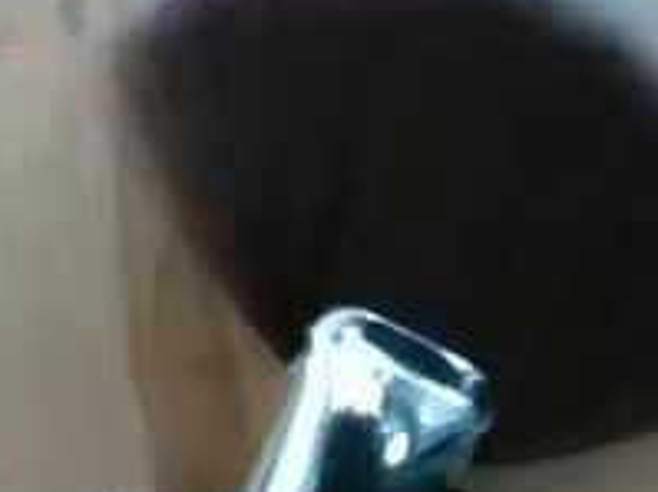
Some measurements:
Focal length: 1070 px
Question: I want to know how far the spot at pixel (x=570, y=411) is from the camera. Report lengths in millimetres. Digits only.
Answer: 97

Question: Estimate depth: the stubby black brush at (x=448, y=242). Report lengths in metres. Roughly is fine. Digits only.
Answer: 0.10

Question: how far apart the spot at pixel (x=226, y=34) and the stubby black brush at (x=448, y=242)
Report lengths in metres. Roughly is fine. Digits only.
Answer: 0.03

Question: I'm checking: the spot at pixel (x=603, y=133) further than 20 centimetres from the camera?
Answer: No

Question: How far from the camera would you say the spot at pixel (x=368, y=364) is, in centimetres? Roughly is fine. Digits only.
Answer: 9

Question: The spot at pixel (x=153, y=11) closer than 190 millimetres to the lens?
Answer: Yes

